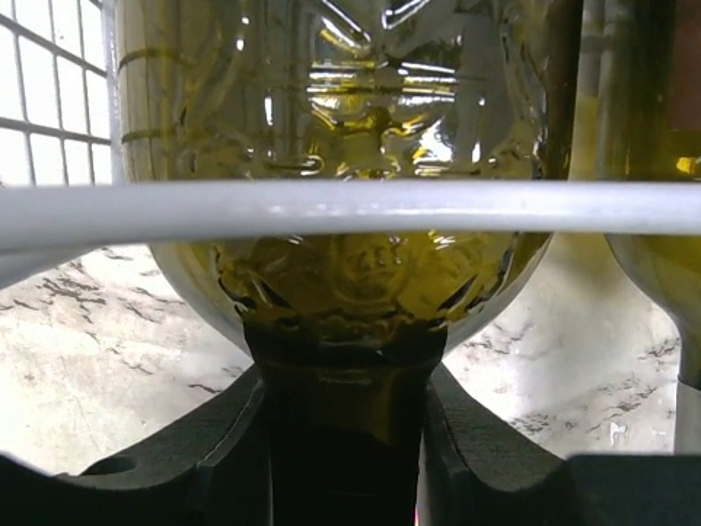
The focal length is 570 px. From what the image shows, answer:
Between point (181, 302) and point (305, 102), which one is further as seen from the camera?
point (181, 302)

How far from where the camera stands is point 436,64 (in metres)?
0.07

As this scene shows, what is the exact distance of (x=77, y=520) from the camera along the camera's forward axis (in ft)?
0.14

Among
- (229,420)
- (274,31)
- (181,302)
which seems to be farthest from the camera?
(181,302)

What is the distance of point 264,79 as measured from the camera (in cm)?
7.0

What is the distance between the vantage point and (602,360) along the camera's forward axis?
6.52 inches

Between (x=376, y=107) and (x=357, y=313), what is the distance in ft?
0.09

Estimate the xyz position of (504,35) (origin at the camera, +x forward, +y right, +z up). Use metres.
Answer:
(0.073, 0.020, 0.029)

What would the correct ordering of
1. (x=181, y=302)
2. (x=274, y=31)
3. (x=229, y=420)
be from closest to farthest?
(x=274, y=31)
(x=229, y=420)
(x=181, y=302)

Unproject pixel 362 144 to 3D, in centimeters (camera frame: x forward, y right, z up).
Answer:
(7.0, 0.1, 1.4)

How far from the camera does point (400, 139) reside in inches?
2.78

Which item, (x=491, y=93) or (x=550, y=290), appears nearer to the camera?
(x=491, y=93)

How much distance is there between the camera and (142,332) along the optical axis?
0.15 m

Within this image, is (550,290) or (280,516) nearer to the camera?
(280,516)

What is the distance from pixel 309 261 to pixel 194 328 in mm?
84

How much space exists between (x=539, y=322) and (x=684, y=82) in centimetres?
8.0

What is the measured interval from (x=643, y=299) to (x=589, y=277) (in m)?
0.02

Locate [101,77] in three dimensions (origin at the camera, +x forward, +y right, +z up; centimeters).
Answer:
(13.9, -5.9, 4.4)

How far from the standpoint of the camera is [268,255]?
0.250ft

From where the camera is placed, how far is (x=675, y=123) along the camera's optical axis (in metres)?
0.10

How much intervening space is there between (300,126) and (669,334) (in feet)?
0.48

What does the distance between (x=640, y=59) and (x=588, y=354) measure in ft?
0.29

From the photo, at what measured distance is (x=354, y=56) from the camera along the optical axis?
2.70 inches
